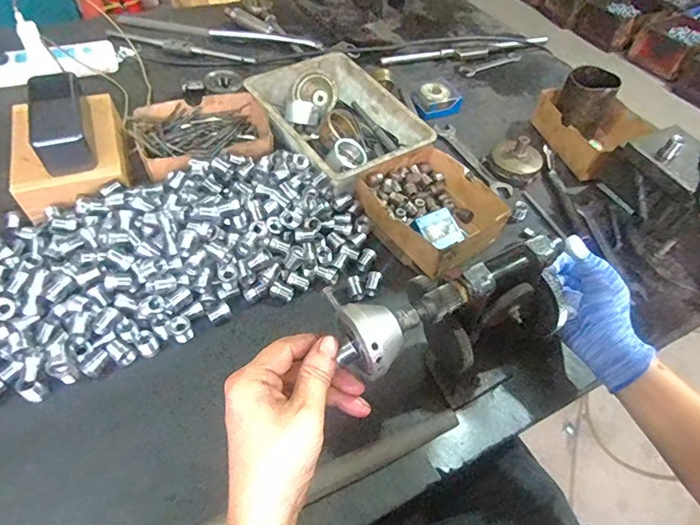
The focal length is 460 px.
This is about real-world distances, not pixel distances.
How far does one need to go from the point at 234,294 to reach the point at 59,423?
0.195 metres

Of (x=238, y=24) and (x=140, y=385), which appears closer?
(x=140, y=385)

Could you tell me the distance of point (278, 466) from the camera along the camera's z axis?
0.837ft

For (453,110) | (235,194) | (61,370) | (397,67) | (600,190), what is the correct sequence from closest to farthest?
(61,370) < (235,194) < (600,190) < (453,110) < (397,67)

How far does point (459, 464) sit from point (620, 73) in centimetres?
236.3

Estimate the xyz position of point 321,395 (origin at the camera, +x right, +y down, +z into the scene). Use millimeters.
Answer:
(-17, 81, 278)

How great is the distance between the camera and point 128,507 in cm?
38.6

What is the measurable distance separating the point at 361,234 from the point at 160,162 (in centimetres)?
27.1

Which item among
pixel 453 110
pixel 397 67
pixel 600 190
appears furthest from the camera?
pixel 397 67

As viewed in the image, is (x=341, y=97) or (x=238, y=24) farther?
(x=238, y=24)

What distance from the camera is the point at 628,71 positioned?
2.109 meters

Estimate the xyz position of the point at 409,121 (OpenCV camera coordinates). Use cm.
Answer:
(8.5, -20.1, 64.9)

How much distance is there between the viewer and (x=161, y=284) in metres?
0.471

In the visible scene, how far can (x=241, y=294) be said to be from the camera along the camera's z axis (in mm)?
508

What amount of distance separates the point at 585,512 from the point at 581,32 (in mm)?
2357

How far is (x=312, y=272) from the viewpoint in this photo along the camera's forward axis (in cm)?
52.9

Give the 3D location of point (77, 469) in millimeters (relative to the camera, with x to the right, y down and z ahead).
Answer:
(-234, 179, 399)

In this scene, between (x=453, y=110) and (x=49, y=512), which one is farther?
(x=453, y=110)

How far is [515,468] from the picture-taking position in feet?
1.705

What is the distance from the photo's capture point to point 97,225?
1.651 feet

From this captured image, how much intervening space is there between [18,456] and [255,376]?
10.82 inches

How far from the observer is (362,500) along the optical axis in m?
0.398

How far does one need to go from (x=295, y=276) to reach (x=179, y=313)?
0.129 meters
